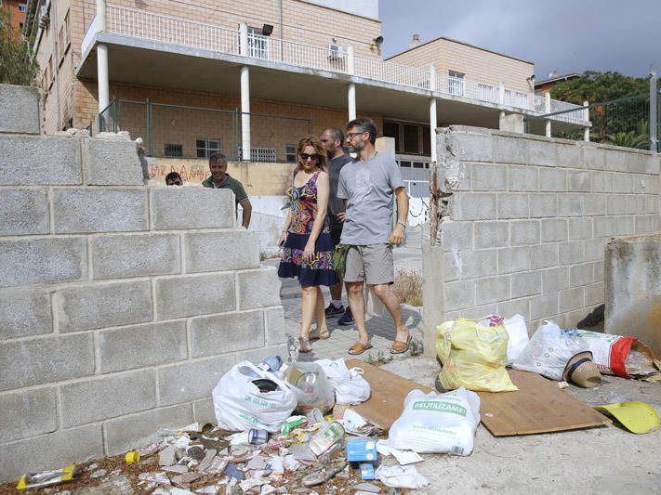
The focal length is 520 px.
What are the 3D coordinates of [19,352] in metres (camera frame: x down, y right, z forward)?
(0.55, -1.64, 2.72)

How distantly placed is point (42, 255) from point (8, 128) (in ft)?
2.25

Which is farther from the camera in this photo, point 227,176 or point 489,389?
point 227,176

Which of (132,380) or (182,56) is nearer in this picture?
(132,380)

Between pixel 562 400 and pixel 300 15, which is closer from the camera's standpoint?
pixel 562 400

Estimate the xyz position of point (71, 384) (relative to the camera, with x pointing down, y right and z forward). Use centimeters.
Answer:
(76, -143, 286)

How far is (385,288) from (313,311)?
30.6 inches

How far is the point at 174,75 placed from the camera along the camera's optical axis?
1783 cm

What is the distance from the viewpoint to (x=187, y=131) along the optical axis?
60.5ft

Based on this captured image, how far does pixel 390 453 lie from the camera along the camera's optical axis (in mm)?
2910

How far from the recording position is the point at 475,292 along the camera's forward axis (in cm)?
465

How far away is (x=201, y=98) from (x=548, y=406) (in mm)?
18855

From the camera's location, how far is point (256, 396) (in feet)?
10.1

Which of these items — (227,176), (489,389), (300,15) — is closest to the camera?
(489,389)

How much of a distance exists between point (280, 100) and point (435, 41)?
1104 centimetres

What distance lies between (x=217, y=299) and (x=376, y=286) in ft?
5.63

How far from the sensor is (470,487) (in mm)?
2585

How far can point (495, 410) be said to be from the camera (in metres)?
3.44

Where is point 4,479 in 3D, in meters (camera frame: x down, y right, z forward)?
(1.20, -1.69, 2.68)

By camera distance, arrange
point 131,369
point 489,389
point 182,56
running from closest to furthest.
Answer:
point 131,369 < point 489,389 < point 182,56

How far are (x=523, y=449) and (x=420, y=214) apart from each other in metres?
18.1

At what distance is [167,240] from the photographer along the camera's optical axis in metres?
3.15

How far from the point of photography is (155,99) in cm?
1882
